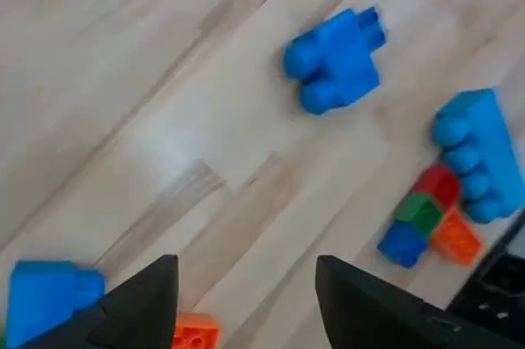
| the chunky blue plastic brick at (329, 60) height off gripper centerline, wrist view | up: 6.1cm |
| tool tip to the chunky blue block at (470, 130) | 33.4cm |
| distance from fingertips to the orange block at (196, 326) | 19.1cm |
| the chunky blue plastic brick at (329, 60) distance along gripper axis | 20.2cm |
| fingertips to the small blue block at (403, 245) | 28.9cm |
| the chunky blue plastic brick at (329, 60) left/right of gripper | right |
